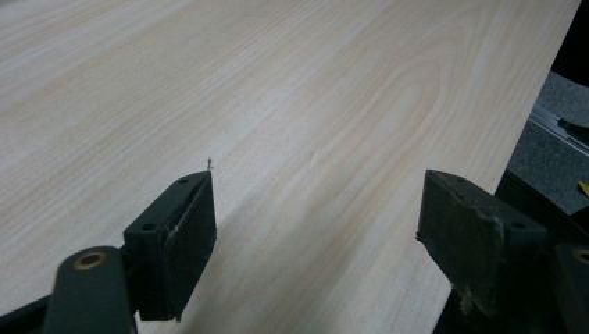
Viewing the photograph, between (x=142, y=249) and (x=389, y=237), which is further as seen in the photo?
(x=389, y=237)

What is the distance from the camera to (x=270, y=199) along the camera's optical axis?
0.422 ft

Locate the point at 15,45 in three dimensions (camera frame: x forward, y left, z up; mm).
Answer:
(138, 128, 56)

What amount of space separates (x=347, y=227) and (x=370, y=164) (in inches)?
1.34

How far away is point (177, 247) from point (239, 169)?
6.7 cm

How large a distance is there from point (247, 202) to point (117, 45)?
4.08 inches

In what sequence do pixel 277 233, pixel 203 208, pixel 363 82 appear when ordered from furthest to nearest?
pixel 363 82 > pixel 277 233 > pixel 203 208

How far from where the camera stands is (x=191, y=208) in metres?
0.07

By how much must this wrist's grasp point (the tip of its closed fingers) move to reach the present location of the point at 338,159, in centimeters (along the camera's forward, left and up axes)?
(3.0, -1.1, 1.1)

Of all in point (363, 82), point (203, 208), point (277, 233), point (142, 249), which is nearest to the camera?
point (142, 249)

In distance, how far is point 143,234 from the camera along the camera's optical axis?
0.06m

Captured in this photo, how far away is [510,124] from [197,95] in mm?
175

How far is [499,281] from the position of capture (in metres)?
0.06

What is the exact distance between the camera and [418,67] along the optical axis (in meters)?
0.18

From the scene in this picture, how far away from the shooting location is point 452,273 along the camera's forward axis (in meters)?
0.08

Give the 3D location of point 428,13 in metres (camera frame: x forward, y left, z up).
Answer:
(0.206, -0.092, 0.106)

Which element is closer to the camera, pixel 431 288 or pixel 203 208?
pixel 203 208

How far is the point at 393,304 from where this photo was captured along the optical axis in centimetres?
12.0

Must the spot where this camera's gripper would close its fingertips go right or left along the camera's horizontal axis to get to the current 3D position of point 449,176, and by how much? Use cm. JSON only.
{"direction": "right", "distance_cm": 3.6}

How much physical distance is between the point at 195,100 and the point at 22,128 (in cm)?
6.9

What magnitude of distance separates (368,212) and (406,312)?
4.2 cm

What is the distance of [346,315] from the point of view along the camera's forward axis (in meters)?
0.12

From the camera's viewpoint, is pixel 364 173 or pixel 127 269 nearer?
pixel 127 269

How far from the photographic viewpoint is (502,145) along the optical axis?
6.55 inches

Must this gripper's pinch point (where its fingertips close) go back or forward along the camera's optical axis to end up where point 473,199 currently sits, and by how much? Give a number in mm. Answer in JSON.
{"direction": "back", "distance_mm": 39}

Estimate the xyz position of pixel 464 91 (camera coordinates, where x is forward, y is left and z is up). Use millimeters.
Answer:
(180, -102, 46)

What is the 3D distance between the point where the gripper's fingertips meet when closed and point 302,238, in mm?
25
